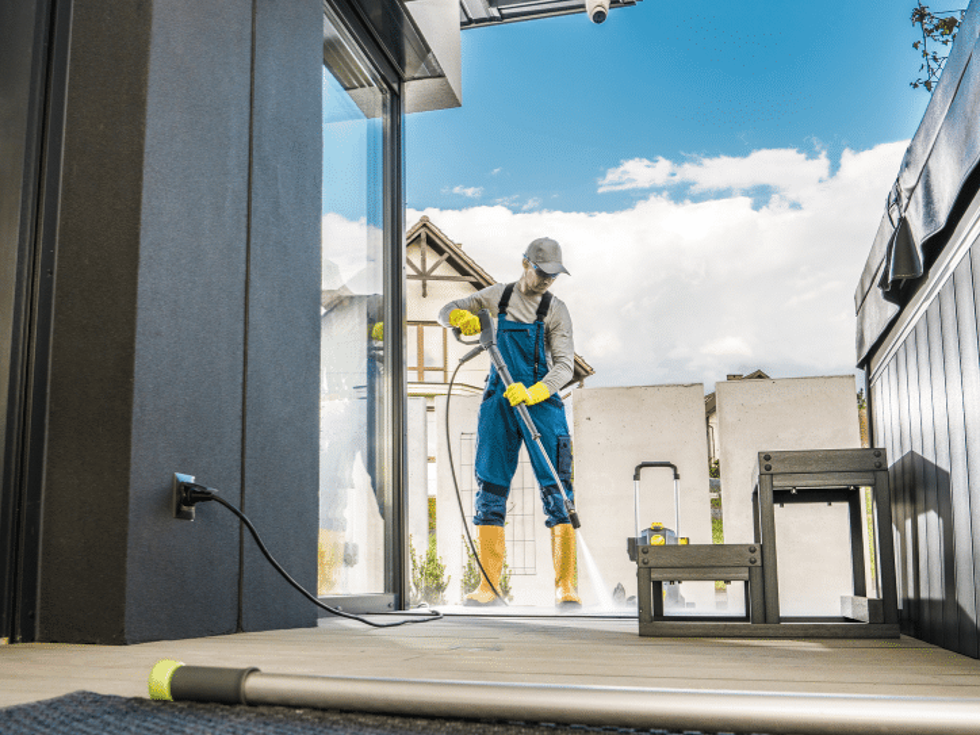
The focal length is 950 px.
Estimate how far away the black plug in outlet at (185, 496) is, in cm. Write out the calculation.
Opposite edges: (188, 474), (188, 520)
Physical span ≈ 9.4 cm
Span in pixels = 520 - 474 = 46 px
Depth = focal length * physical span / span in pixels = 950 * 9.4 / 46 = 194.1 cm
